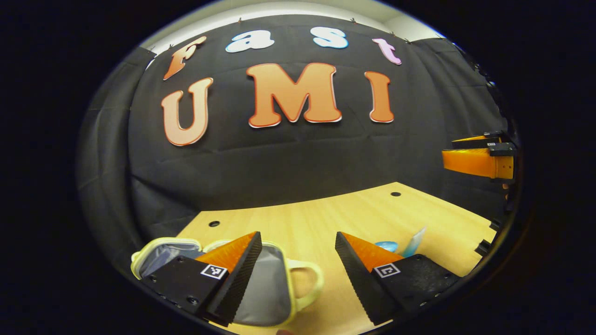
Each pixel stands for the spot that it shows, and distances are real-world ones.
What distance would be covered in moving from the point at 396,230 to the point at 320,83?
0.667 metres

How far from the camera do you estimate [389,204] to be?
1.677ft

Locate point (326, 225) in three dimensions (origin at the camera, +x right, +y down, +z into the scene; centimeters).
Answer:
(9.8, 21.9, 46.5)

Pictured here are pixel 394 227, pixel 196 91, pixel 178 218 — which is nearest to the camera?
pixel 394 227

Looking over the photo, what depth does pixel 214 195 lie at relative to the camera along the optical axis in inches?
23.59

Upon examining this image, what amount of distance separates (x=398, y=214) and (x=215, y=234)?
2.248 feet

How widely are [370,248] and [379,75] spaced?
0.815 m

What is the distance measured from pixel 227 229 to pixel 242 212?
0.438 ft

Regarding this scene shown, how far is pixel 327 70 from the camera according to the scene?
1.585ft

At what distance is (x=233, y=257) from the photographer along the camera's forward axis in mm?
85

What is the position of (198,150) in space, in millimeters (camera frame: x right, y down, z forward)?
(-422, -92, 519)

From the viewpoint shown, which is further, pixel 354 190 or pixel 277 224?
pixel 354 190

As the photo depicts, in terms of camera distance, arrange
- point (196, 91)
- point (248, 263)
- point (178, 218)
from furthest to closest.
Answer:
point (178, 218) → point (196, 91) → point (248, 263)

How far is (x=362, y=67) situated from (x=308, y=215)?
80.4 centimetres

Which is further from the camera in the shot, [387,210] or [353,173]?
[353,173]

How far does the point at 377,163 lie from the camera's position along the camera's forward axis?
664 millimetres

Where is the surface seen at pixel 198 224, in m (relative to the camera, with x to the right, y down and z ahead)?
(-0.437, 0.274, 0.498)

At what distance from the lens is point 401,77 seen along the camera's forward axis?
521 mm

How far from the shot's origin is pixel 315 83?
0.499 meters

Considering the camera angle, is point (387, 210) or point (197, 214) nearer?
point (387, 210)

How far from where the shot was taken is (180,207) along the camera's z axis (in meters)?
0.585

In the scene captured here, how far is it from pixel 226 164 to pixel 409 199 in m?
0.811

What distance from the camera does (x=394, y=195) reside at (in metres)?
0.577
